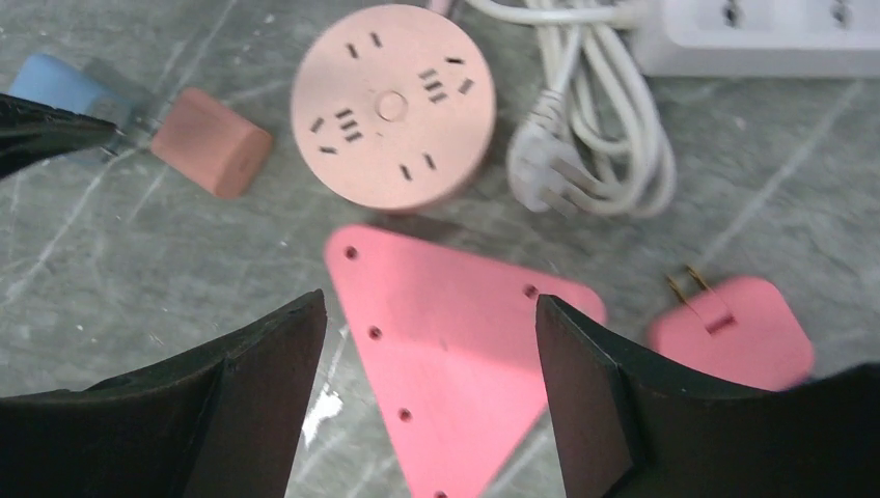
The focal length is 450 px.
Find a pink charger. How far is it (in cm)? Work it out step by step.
Pixel: (732, 334)
Endpoints: (679, 308), (813, 353)
Size in pixels = √((813 - 679)² + (353 - 308)²) = 141 px
Actual size ≈ 6.6 cm
Distance from the camera = focal length · actual size / size in pixels = 450 · 6.6 / 141 = 21.1 cm
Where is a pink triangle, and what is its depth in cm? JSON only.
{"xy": [438, 303], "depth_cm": 21.3}
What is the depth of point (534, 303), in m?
0.210
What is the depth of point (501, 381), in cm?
21.2
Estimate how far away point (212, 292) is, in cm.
25.5
